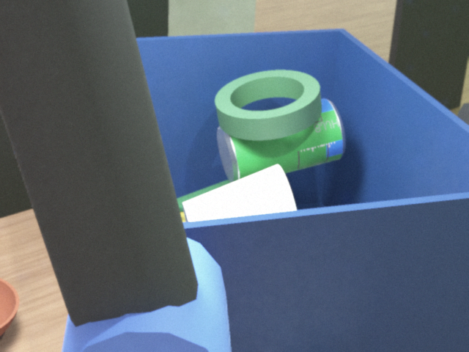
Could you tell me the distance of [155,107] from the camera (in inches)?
39.78

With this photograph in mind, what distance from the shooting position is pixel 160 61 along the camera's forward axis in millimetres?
989

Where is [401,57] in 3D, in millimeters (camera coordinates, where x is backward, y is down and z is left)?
(-3483, -444, -625)

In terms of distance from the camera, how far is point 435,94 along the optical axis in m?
3.718

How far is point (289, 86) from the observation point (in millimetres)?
970

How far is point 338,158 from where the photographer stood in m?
0.972

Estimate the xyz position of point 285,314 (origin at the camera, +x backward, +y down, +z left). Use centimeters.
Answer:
(-68.3, 10.2, -3.7)

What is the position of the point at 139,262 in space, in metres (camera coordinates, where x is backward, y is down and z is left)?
(-0.489, 0.045, 0.050)

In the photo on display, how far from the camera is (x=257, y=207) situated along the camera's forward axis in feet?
2.458

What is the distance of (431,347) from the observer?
743mm

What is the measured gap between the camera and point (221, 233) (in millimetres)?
635

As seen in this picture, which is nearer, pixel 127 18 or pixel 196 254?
pixel 127 18

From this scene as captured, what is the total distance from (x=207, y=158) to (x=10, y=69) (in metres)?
0.624

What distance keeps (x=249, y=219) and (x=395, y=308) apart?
0.153m

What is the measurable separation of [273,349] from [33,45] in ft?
1.142

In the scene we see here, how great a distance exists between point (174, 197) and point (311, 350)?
9.66 inches

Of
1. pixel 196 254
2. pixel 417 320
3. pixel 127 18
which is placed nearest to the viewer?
pixel 127 18

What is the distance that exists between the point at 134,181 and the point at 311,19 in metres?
4.506

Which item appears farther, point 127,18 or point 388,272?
point 388,272

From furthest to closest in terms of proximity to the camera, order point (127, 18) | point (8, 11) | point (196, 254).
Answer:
point (196, 254) → point (127, 18) → point (8, 11)

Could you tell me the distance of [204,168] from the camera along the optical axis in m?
1.062

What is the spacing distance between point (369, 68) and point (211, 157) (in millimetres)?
210

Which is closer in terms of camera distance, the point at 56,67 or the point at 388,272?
the point at 56,67
